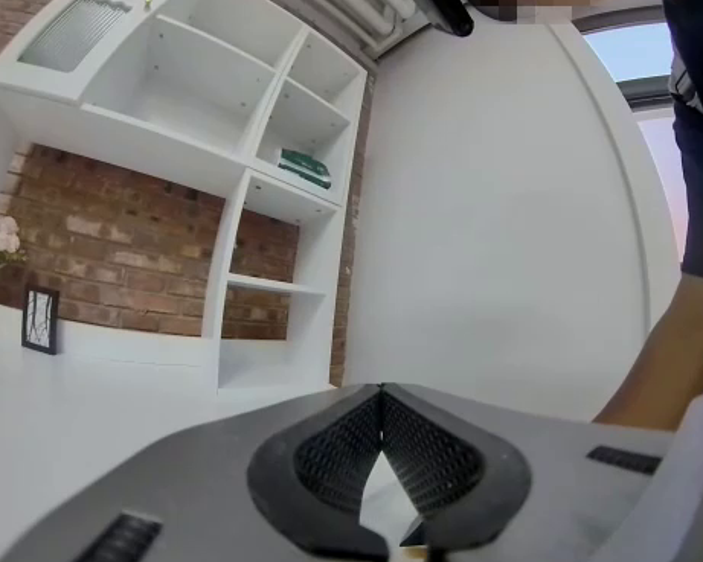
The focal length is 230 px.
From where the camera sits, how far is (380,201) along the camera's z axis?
1.061m

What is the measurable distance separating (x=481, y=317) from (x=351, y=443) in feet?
2.272

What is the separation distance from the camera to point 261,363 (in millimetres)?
723

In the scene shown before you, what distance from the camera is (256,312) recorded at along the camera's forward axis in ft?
2.757

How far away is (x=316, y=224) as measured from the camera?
2.522 feet

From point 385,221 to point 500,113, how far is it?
2.192 ft

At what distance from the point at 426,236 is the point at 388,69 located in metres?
1.376

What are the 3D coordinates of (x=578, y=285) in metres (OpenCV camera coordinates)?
(0.593, 0.022, 0.438)

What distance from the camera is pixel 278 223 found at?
2.929 feet

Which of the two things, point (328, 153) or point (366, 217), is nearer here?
point (328, 153)

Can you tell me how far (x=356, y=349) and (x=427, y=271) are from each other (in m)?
0.490

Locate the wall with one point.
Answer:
(119,242)

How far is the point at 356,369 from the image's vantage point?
1020mm

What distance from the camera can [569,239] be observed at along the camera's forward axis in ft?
1.521

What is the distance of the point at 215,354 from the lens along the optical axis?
45.7cm

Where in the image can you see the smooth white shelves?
(195, 75)

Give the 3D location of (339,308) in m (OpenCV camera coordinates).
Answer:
(-0.058, 0.130, 1.086)

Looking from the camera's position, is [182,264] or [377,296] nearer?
[182,264]

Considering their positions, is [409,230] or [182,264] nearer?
[182,264]
